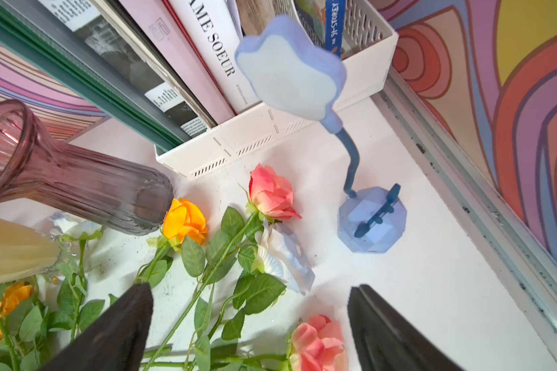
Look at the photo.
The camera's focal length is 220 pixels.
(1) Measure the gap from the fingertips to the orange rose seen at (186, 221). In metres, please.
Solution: about 0.242 metres
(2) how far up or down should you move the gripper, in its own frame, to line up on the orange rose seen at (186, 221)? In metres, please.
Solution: down by 0.114 metres
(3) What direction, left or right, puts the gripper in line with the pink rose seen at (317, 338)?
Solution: right
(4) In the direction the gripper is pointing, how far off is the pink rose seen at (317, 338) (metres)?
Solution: about 0.067 metres
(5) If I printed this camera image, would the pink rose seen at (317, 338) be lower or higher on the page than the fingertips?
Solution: lower
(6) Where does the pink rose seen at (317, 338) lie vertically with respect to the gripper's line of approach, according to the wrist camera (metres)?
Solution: down by 0.149 metres
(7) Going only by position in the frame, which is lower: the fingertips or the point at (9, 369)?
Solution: the point at (9, 369)
